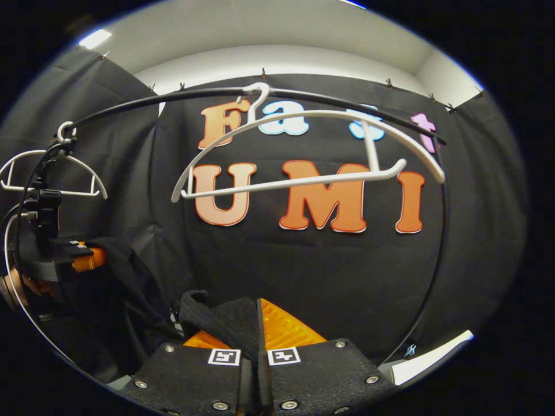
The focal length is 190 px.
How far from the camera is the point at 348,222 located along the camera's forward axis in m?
0.742

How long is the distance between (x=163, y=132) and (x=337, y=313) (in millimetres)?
1399

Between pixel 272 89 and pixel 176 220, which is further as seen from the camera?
pixel 176 220

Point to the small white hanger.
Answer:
(74, 193)

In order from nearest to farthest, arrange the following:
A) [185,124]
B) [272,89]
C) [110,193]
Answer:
[272,89]
[110,193]
[185,124]

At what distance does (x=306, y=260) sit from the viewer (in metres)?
0.757

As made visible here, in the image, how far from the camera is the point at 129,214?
2.262 feet

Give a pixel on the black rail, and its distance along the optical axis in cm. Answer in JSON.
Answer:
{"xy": [167, 98], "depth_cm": 22.1}

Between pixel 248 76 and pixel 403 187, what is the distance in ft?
3.583

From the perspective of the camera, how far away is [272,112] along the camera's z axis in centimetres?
82.3

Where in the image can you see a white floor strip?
(427, 359)

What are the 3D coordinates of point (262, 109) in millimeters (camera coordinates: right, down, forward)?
(-59, -581, 832)

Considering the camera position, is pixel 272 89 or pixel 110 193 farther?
pixel 110 193

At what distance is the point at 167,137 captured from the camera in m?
0.815

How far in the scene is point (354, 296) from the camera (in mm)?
705

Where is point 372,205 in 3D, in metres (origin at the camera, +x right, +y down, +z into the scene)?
(0.413, -0.012, 0.724)

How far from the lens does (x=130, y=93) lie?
2.137 ft

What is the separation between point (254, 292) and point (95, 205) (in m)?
0.967

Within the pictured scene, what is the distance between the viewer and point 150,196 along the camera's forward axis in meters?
0.765

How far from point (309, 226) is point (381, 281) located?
45.7 centimetres
